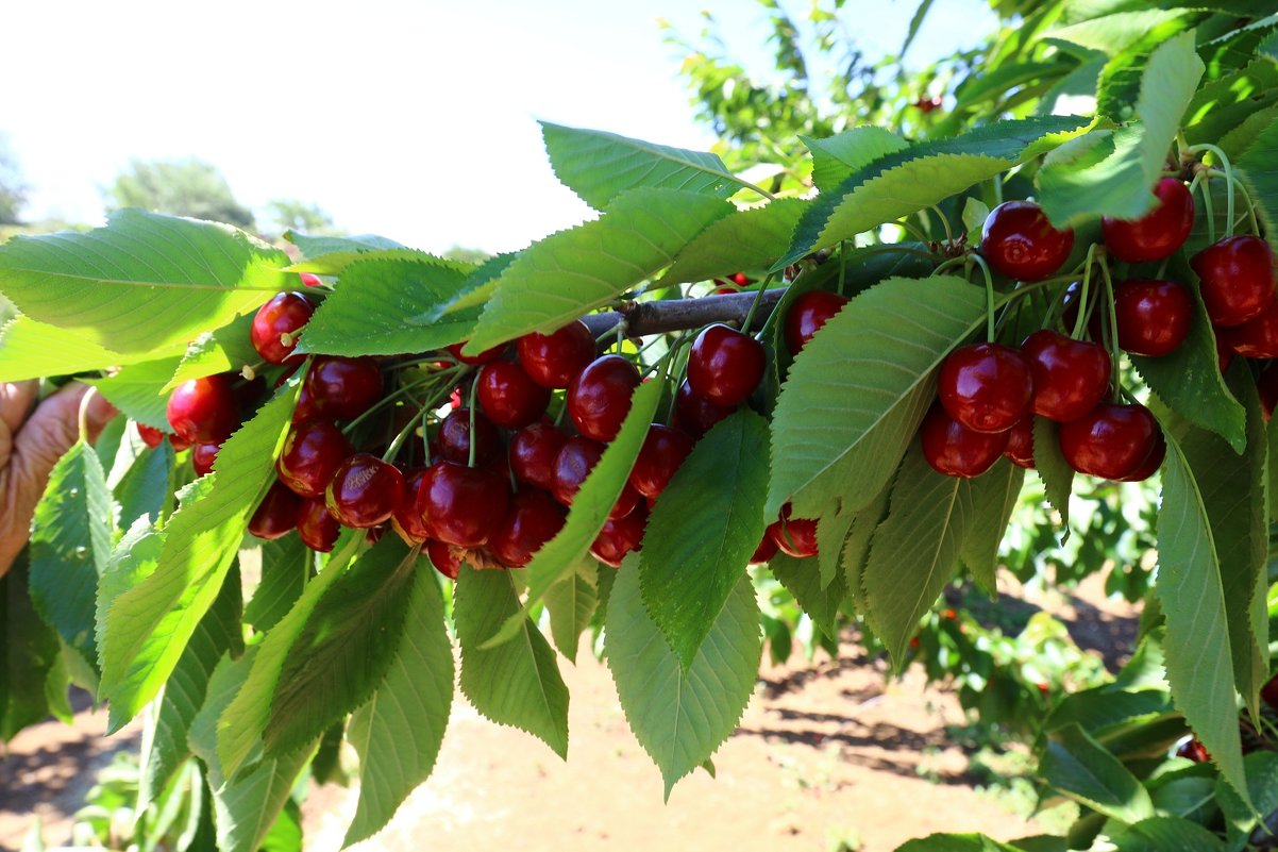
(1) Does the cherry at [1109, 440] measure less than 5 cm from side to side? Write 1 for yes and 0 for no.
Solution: 1
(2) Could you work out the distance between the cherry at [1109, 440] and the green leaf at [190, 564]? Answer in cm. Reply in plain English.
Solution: The straight-line distance between the cherry at [1109, 440] and the green leaf at [190, 564] is 25.0 cm.
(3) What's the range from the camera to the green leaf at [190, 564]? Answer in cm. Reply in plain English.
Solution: Measured from the camera, the green leaf at [190, 564] is 27.3 cm away.
